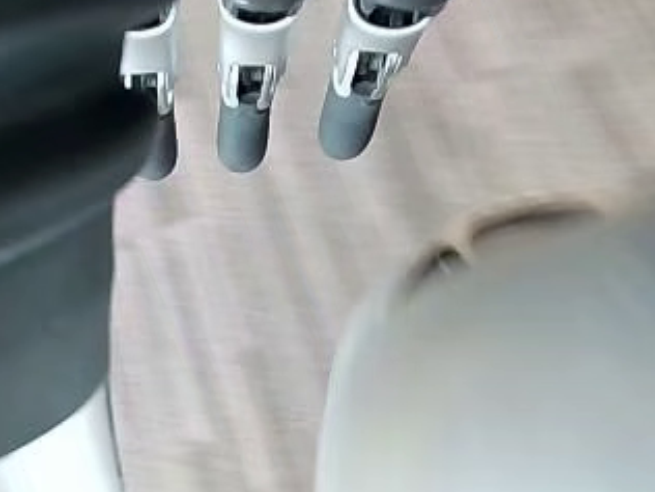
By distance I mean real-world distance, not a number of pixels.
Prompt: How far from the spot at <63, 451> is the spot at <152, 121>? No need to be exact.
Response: They're about 0.04 metres apart.

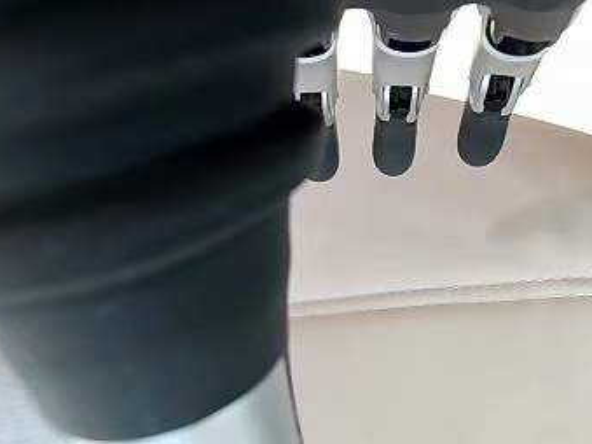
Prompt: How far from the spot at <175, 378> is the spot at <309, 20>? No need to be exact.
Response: They're about 0.04 metres apart.

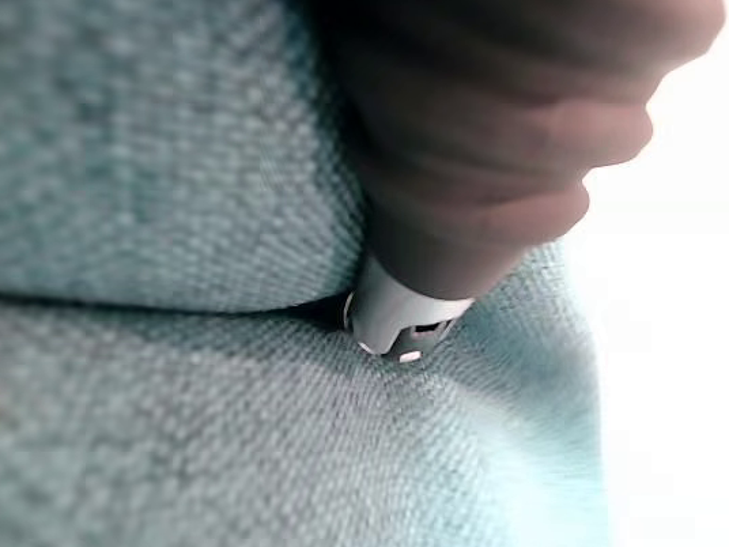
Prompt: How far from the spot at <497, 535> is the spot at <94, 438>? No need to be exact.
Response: They're about 0.08 metres apart.

